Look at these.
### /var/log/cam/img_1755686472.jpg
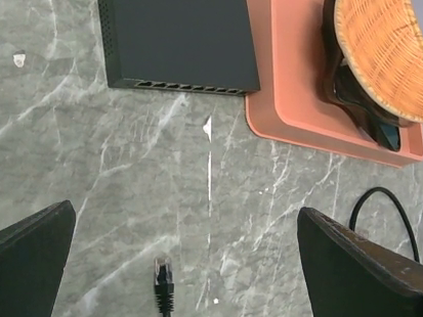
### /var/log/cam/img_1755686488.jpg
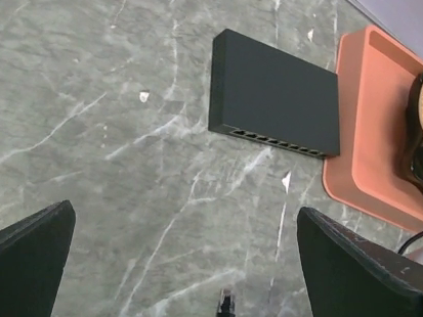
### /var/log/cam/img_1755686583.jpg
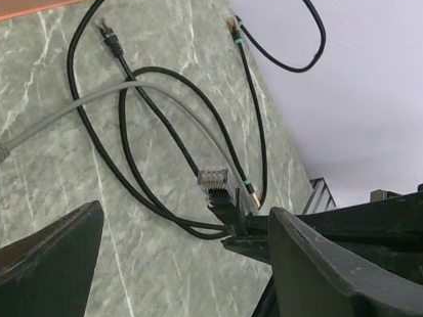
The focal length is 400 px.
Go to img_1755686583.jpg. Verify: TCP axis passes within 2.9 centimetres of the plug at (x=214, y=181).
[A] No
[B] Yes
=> [B]
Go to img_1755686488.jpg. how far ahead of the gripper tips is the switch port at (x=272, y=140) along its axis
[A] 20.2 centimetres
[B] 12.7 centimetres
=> [A]
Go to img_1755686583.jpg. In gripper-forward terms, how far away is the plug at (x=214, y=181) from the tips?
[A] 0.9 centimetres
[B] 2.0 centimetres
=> [A]
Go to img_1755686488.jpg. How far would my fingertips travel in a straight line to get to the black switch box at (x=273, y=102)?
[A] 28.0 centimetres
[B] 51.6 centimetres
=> [A]
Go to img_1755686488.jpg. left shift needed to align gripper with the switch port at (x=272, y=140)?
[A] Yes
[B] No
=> [B]
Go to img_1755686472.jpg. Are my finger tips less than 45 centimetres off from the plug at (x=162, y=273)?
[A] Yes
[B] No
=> [A]
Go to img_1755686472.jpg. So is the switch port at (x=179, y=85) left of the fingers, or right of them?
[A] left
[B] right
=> [A]
